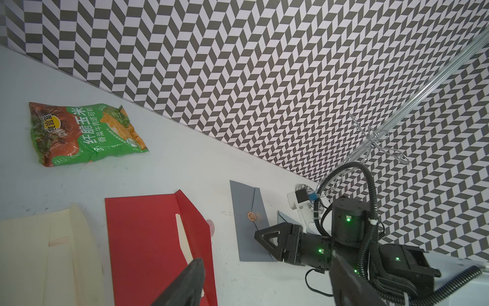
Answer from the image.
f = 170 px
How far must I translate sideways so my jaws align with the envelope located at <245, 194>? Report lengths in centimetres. 4 left
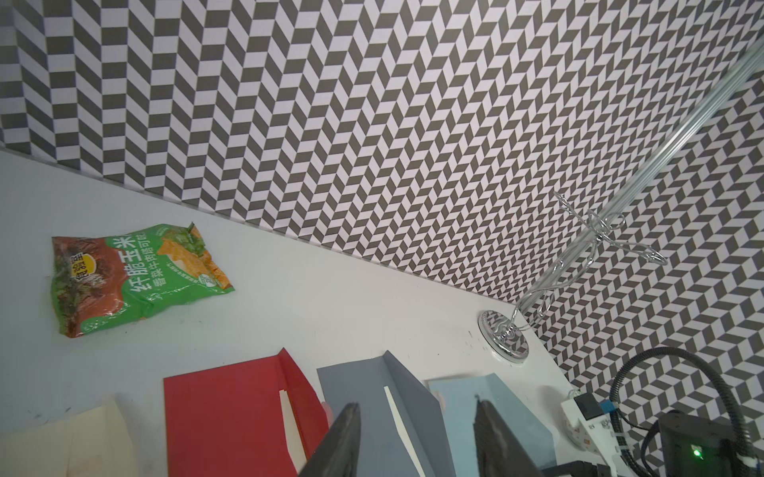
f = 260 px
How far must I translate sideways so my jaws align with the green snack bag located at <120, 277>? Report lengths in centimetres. 30 left
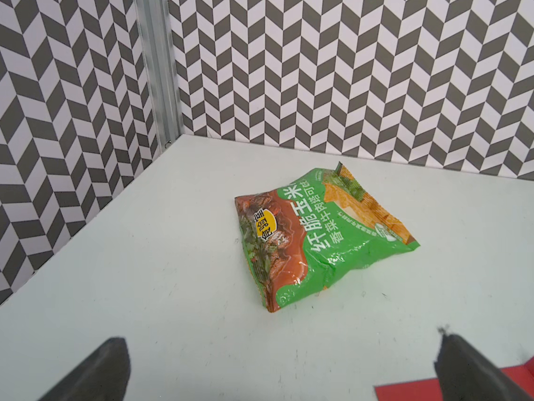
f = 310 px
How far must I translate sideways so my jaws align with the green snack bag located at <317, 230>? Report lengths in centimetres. 4 right
